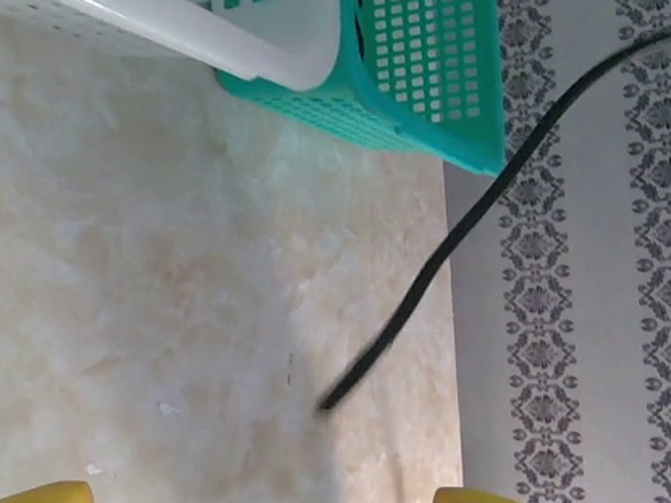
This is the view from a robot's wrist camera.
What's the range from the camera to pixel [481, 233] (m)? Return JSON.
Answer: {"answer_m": 0.759}
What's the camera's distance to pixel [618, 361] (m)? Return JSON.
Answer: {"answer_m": 0.687}
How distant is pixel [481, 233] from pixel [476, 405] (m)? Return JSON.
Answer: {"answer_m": 0.198}
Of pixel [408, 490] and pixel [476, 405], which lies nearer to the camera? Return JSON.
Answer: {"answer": "pixel [408, 490]"}
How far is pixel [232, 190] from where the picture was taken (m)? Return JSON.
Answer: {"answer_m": 0.378}
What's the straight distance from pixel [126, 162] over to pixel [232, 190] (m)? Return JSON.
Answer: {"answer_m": 0.083}
